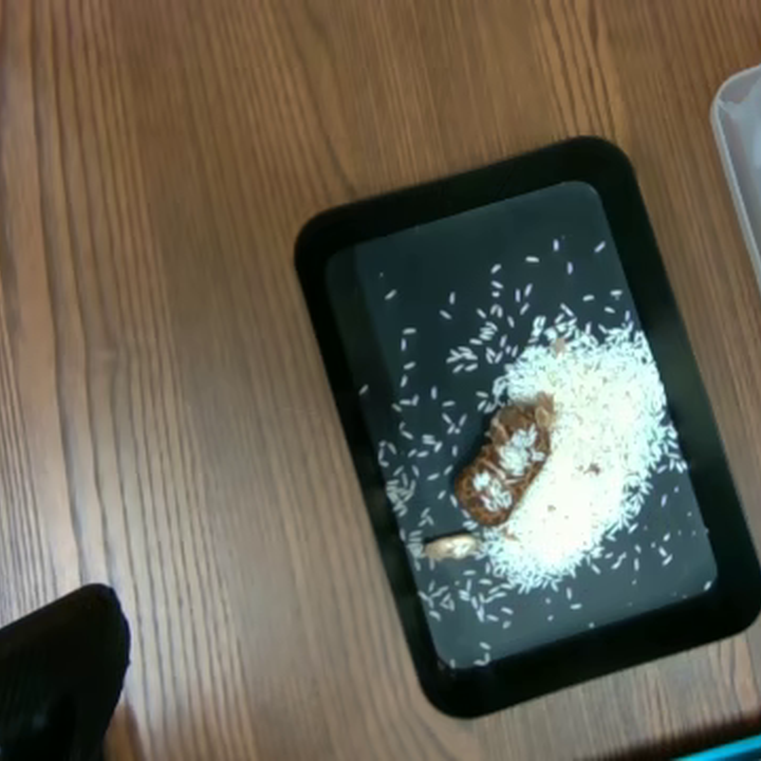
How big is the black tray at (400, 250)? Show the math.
True size ≈ 28.7 cm
Edge pixels: (452, 178), (604, 673)
Size in pixels = √((604 - 452)² + (673 - 178)²) = 518 px
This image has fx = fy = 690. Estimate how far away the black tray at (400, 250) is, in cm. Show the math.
Depth = focal length · true size / size in pixels = 690 · 28.7 / 518 = 38.2 cm
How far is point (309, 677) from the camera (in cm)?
38.5
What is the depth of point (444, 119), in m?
0.404
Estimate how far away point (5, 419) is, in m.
0.389
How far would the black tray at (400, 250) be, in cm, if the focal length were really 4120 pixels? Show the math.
Depth = focal length · true size / size in pixels = 4120 · 28.7 / 518 = 228.3 cm
